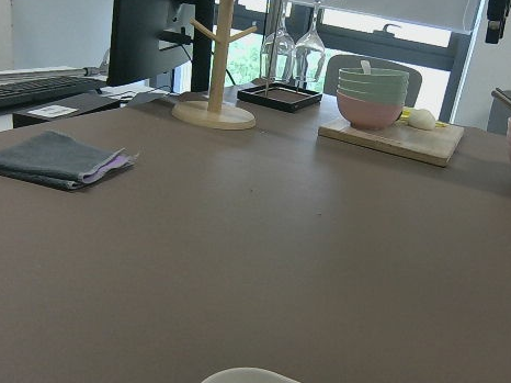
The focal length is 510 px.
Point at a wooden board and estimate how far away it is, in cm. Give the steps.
Pixel: (428, 146)
Edge pixels: (320, 135), (455, 146)
Size in the image = sqrt((455 - 320)^2 + (146 - 135)^2) = 135 px
Actual size ≈ 26.0 cm
Depth = focal length * actual size / size in the image = 510 * 26.0 / 135 = 98.2 cm
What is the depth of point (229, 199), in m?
0.586
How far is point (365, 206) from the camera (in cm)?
63.6
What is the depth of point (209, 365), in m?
0.328
